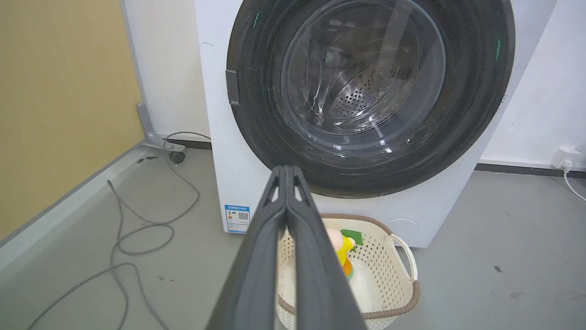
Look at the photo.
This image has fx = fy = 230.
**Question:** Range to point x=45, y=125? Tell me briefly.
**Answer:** The camera is separated from point x=45, y=125 by 0.641 m.

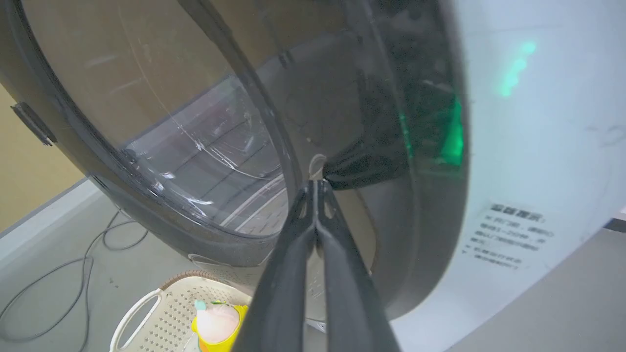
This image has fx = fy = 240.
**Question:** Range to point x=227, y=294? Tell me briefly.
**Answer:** The camera is separated from point x=227, y=294 by 0.452 m.

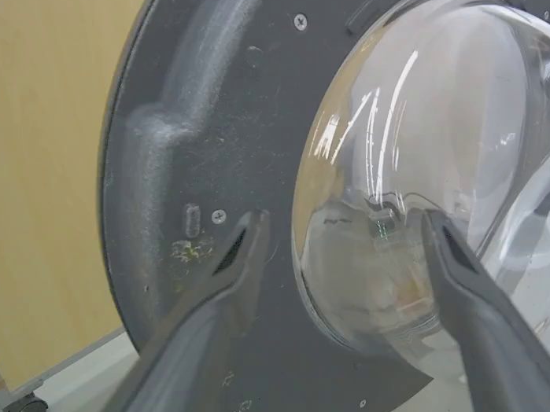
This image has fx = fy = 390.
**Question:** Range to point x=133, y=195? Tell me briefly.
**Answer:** The camera is separated from point x=133, y=195 by 0.200 m.

